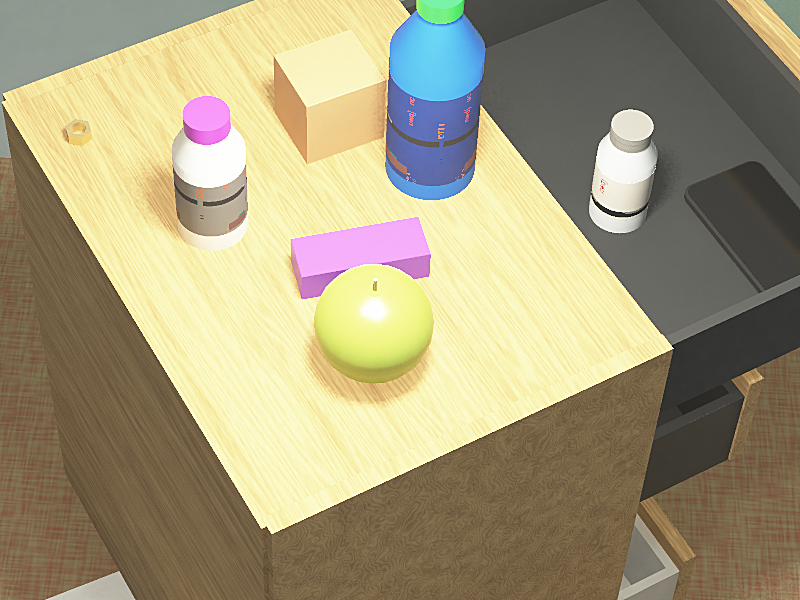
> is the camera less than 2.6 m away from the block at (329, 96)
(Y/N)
Y
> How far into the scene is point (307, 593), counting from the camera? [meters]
Roughly 1.37 m
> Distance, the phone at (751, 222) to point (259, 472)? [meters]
Roughly 0.47 m
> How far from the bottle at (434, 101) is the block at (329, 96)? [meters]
Roughly 0.09 m
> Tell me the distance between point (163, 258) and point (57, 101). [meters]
Roughly 0.16 m
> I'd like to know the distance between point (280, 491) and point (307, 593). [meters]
Roughly 0.09 m
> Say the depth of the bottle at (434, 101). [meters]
Roughly 1.38 m
